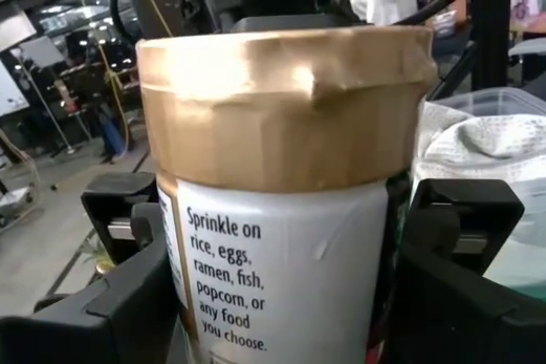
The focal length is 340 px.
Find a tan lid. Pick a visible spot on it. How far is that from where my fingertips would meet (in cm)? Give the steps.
Where the fingertips would meet: at (276, 252), depth ≈ 11.0 cm
Tan lid: at (282, 114), depth ≈ 5.5 cm
Forward = object depth - fingertip depth = 5.5 - 11.0 = -5.5 cm
Right of the fingertips ≈ -0.4 cm
Down from the fingertips ≈ -3.2 cm
Total distance = √(forward² + right² + down²) = √((-5.5)² + (-0.4)² + (-3.2)²) = 6.4 cm
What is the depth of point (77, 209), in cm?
385.4
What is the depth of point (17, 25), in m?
4.649
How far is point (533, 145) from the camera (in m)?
0.387
